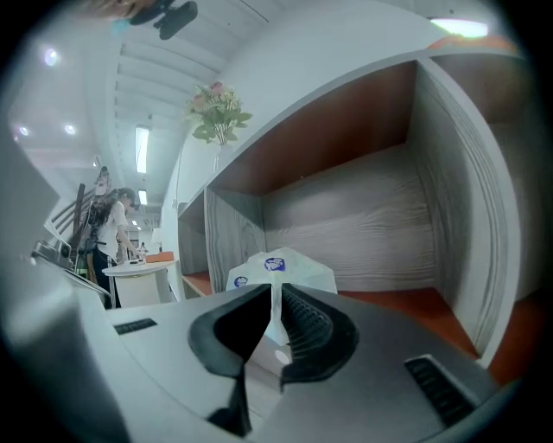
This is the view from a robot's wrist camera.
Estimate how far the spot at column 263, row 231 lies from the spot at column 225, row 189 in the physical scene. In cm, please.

12.6cm

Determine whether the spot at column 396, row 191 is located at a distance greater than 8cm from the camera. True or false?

True

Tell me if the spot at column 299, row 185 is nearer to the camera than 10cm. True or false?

False

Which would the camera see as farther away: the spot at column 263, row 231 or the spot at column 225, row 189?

The spot at column 263, row 231

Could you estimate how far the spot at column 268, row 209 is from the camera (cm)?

29.6cm

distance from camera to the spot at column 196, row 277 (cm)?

36.0cm

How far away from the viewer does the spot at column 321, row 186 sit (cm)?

21.4cm

